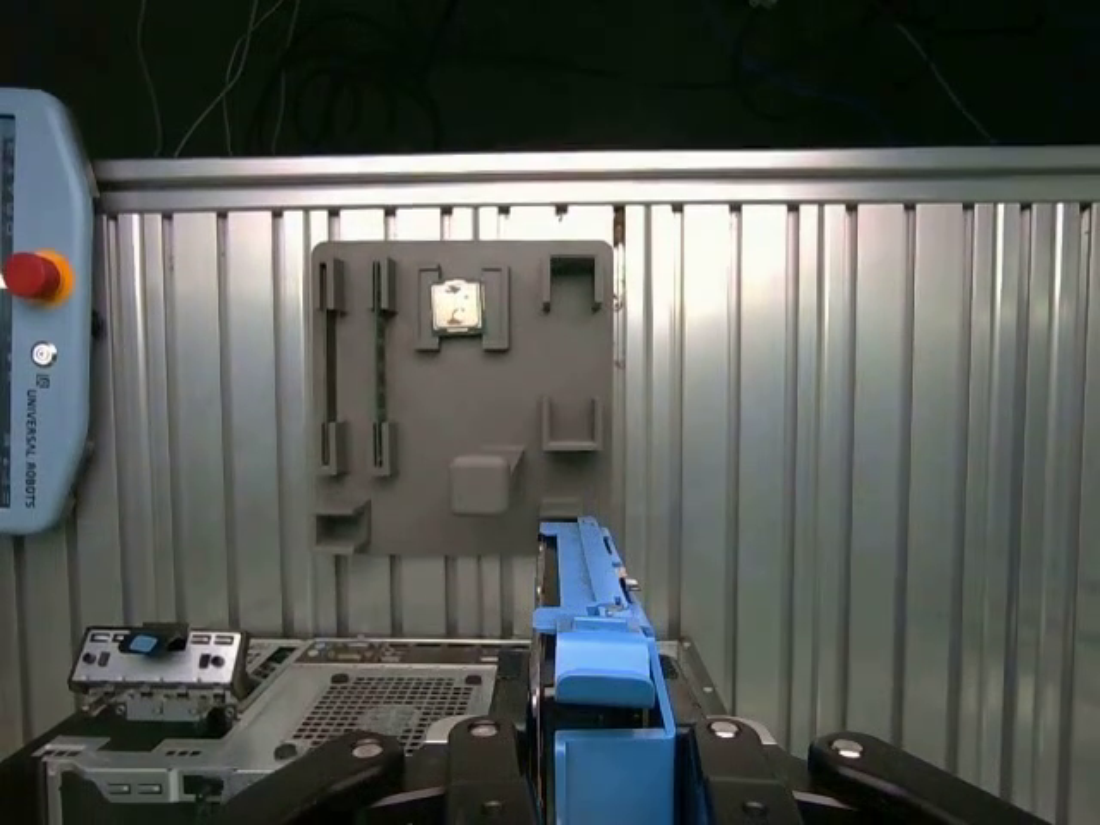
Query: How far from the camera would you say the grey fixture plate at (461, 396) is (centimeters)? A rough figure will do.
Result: 47 cm
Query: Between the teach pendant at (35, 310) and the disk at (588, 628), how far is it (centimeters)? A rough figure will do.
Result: 48 cm
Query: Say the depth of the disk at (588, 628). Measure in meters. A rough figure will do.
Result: 0.14 m
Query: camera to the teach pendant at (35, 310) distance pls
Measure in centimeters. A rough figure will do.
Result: 45 cm
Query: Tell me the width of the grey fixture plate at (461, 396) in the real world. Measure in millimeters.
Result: 206 mm
